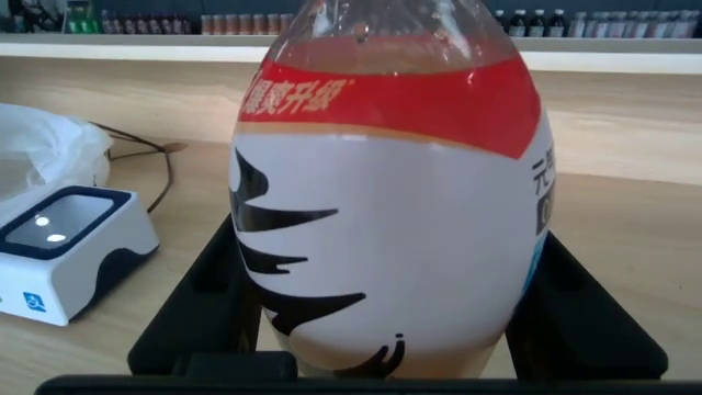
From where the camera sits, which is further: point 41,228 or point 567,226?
point 567,226

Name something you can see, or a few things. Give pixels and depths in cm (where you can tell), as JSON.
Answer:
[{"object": "white scanner", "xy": [66, 252], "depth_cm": 28.3}, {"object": "white shopping bag", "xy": [44, 143], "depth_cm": 52.7}, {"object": "bottle", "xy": [383, 209]}]

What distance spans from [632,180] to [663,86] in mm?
127

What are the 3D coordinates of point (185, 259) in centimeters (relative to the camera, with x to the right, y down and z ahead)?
(-16.9, 6.4, 37.0)

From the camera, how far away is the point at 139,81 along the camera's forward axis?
0.65 m

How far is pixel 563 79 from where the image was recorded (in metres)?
0.46

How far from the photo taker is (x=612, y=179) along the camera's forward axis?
0.50 m

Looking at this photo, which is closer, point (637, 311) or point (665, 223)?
point (637, 311)

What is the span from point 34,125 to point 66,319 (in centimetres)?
39.8

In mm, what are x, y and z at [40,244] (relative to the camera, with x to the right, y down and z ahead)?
(-259, 39, 299)

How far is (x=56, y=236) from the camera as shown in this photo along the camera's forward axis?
30.6 centimetres

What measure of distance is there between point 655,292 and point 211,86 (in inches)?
25.55

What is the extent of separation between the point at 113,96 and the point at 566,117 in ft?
2.52

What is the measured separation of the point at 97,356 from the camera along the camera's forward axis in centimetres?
27.5

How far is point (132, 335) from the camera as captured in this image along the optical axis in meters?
0.29

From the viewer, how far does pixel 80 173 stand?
1.458 ft

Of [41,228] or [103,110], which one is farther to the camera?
[103,110]

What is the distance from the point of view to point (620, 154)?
0.49m
